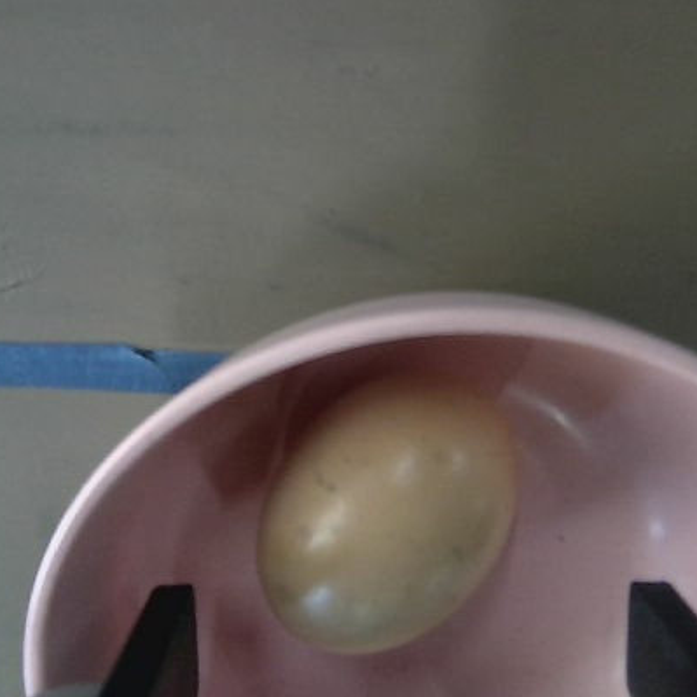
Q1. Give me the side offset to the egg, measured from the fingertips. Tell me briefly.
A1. The left/right gap between the gripper fingers and the egg measures 0.5 centimeters left.

